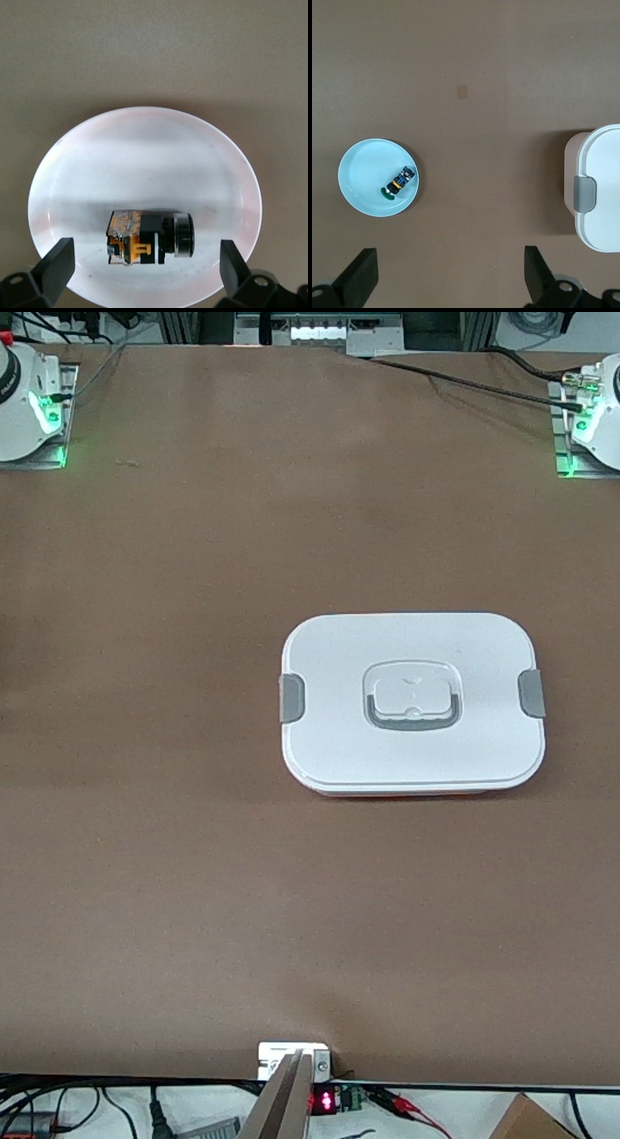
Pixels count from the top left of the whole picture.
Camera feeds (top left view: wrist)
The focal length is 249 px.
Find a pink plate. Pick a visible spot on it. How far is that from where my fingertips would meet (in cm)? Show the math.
Where the fingertips would meet: at (149, 245), depth ≈ 16.4 cm
Pink plate: at (145, 154), depth ≈ 19.9 cm
Ahead = object depth - fingertip depth = 19.9 - 16.4 = 3.5 cm
Right of the fingertips ≈ -0.6 cm
Down from the fingertips ≈ -6.0 cm
Distance = sqrt(ahead^2 + right^2 + down^2) = sqrt(3.5^2 + (-0.6)^2 + (-6.0)^2) = 7.0 cm
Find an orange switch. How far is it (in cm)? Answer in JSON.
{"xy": [149, 238], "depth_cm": 18.4}
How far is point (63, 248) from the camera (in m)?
0.135
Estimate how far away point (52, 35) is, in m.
0.174
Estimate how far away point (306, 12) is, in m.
0.176
